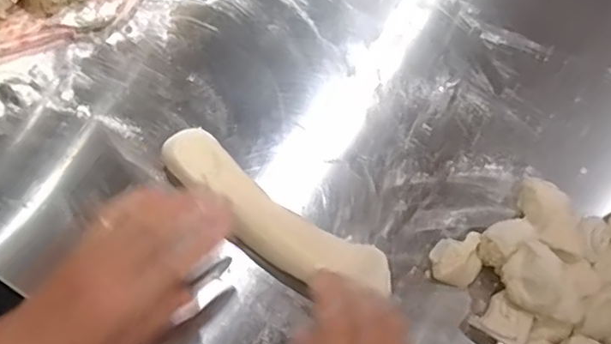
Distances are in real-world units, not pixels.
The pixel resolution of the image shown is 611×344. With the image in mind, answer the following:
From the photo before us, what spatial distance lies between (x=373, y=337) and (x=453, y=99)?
27.5cm

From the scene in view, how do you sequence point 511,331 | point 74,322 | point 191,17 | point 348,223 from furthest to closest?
point 191,17, point 348,223, point 511,331, point 74,322

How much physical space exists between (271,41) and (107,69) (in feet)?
0.499

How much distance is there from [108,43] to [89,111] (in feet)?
0.234

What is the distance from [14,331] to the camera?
0.349 metres

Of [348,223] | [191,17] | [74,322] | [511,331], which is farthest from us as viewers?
[191,17]

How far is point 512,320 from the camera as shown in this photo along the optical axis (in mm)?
433

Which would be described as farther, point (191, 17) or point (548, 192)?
point (191, 17)

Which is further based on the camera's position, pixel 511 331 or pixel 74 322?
pixel 511 331

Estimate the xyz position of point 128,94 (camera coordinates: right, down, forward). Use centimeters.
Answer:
(-15.7, -6.9, 50.6)

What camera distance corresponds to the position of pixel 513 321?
0.432 metres

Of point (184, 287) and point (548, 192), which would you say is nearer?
point (184, 287)

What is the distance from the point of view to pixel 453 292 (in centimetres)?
46.5

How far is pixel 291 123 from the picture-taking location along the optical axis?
0.508m

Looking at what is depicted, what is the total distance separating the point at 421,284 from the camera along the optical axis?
469 mm

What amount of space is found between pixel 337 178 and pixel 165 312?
19.3 centimetres

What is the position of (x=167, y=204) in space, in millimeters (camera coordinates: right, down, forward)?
(-93, 22, 383)

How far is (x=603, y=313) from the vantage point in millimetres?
433

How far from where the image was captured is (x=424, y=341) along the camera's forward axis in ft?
1.474

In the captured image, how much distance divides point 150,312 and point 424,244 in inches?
9.23

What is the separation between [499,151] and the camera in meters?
0.520

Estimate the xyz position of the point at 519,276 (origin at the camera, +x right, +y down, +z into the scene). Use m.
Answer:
(0.163, 0.079, 0.426)

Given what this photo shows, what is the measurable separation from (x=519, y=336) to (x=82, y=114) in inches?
15.83
